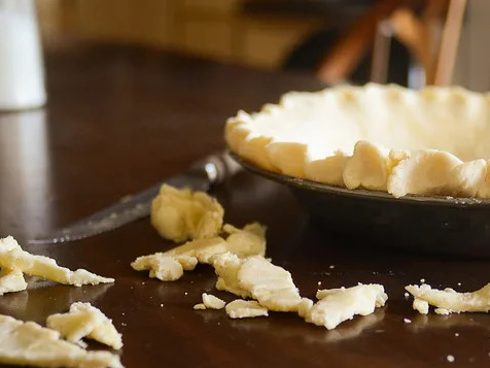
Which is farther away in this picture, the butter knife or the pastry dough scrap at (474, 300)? the butter knife
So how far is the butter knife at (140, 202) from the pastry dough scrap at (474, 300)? 18.5 cm
